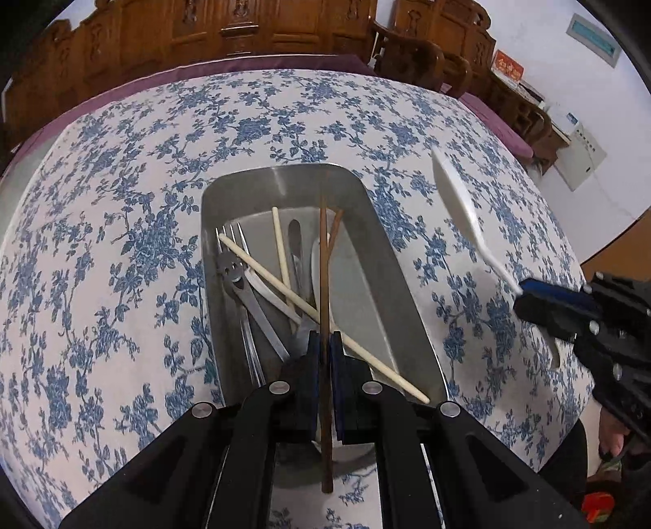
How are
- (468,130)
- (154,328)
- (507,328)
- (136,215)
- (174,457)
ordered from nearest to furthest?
(174,457) → (154,328) → (136,215) → (507,328) → (468,130)

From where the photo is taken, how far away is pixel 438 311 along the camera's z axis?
0.694 feet

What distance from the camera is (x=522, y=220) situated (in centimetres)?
31.4

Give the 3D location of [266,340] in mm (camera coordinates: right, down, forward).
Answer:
(-42, 46, 173)

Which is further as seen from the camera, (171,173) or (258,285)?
(171,173)

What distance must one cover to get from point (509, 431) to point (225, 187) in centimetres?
35.2

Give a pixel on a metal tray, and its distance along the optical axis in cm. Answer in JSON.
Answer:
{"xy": [390, 260], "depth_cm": 17.0}

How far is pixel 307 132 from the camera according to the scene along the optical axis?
0.293 metres

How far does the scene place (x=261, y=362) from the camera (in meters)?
0.166

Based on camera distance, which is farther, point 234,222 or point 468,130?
point 468,130

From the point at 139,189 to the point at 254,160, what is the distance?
0.140 m

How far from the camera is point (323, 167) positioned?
7.45 inches

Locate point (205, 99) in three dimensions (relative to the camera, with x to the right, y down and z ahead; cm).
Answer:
(-20.2, -29.9, 30.7)

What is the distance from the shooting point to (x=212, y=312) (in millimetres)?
141

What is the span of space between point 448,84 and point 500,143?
35.6 centimetres

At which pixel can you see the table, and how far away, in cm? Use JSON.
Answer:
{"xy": [121, 243], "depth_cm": 18.3}

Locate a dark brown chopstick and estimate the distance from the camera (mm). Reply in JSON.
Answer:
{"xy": [324, 285], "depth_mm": 144}

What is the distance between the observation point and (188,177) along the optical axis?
0.750 ft

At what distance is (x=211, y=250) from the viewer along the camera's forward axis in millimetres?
166

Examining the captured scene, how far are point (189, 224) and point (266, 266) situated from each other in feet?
0.291
